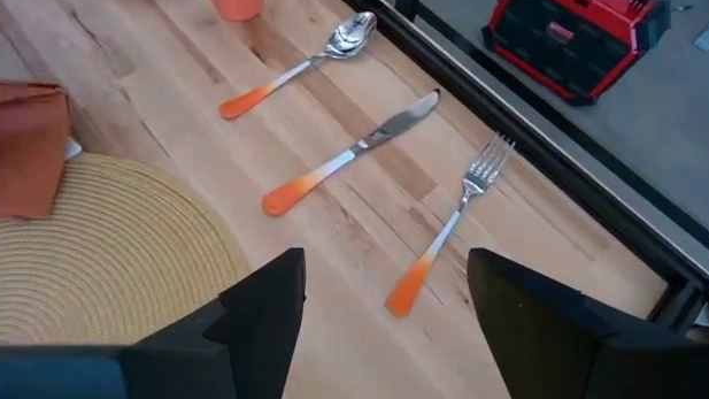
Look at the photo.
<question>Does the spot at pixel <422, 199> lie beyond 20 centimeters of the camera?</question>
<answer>Yes</answer>
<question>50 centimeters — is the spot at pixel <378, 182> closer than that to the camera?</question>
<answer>Yes</answer>
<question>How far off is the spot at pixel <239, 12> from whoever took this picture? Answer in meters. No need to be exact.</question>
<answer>0.42 meters</answer>
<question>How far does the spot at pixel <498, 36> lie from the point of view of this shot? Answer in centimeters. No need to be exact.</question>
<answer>154 centimeters</answer>
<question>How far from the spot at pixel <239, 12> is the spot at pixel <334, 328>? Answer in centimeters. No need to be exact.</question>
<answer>36 centimeters</answer>
